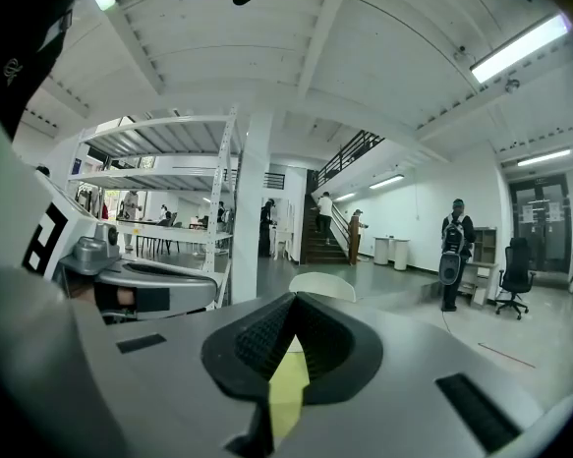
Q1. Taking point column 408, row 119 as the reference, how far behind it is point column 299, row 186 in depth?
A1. The range offset of point column 299, row 186 beyond point column 408, row 119 is 1.99 m.

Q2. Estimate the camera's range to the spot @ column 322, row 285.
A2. The depth at the spot @ column 322, row 285 is 0.76 m.

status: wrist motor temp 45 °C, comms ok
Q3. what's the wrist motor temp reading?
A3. 45 °C

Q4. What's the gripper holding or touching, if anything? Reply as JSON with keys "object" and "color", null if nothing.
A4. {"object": "thin flat strip", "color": "yellow"}

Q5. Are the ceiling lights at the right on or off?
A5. The ceiling lights at the right are on.

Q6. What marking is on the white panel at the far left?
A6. black and white blocky marker pattern

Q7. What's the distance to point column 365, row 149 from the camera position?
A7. The depth of point column 365, row 149 is 3.35 m.

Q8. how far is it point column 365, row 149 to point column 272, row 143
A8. In the real scene, point column 365, row 149 and point column 272, row 143 are separated by 4.53 m, point to point.

